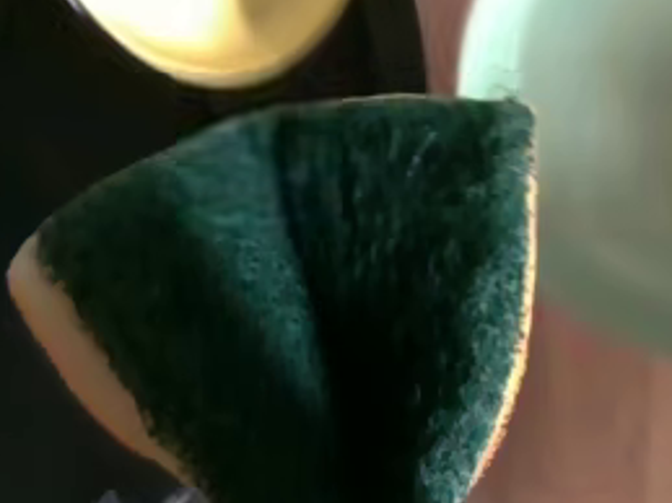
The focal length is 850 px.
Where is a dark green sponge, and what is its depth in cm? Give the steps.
Location: (294, 268)
Edge pixels: (154, 435), (530, 195)
Size in the image = √((530 - 154)² + (435 - 195)²) = 446 px
True size ≈ 4.4 cm
Distance from the camera = focal length · true size / size in the image = 850 · 4.4 / 446 = 8.4 cm
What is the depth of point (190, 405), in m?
0.078
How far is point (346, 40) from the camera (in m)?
0.397
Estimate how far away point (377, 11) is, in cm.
41.2
